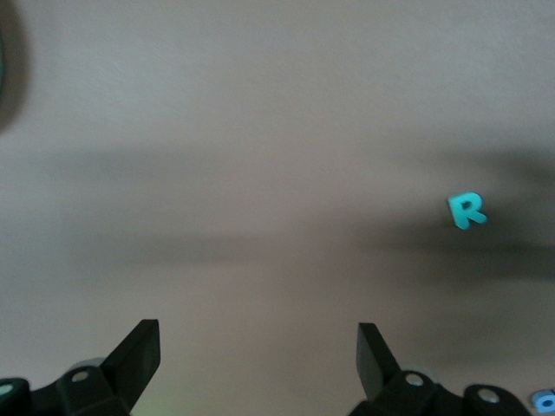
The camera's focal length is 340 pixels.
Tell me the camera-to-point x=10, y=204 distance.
36.0 centimeters
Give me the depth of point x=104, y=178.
34.3 centimeters
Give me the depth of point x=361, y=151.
31.6 centimeters
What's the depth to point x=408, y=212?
33.1 centimeters
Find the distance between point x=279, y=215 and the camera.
34.1 centimeters
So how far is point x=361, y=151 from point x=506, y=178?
14.0 centimeters
